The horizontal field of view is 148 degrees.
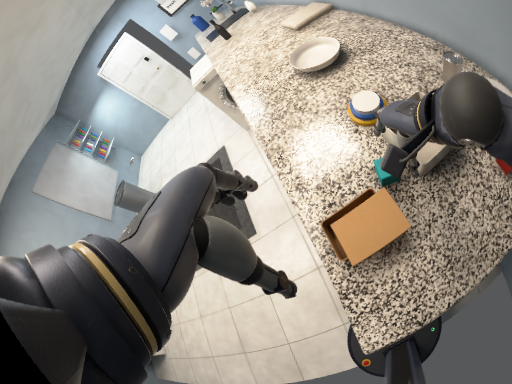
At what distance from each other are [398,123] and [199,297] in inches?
85.16

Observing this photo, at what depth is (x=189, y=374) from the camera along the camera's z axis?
5.011 feet

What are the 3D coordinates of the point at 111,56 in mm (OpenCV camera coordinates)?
(-2741, -2570, 2432)

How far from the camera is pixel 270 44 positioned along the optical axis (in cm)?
92.3

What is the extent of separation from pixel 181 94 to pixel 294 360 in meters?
4.637

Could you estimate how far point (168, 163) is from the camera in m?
3.282

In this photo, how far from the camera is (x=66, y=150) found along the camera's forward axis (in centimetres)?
264.0

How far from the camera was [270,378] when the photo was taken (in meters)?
1.103

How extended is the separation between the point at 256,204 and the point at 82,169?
11.887 ft

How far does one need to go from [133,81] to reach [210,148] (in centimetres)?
249.9

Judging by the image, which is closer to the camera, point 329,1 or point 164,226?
point 164,226

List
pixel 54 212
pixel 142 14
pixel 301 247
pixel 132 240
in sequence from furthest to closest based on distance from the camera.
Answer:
pixel 142 14, pixel 54 212, pixel 301 247, pixel 132 240

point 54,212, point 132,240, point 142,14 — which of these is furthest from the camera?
point 142,14

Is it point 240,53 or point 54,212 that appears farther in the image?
point 54,212

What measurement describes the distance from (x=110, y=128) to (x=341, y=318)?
17.452ft

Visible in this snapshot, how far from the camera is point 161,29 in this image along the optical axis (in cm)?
250.5

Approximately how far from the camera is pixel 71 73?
89.16 inches

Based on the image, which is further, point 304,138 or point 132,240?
point 304,138

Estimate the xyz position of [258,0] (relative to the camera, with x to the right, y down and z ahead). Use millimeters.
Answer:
(26, -1976, 1374)

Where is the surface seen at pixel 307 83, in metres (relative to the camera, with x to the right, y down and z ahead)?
(0.191, -0.402, 0.645)

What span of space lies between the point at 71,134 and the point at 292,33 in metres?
4.405

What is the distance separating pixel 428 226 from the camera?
30.4 cm

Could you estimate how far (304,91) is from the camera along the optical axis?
25.22 inches
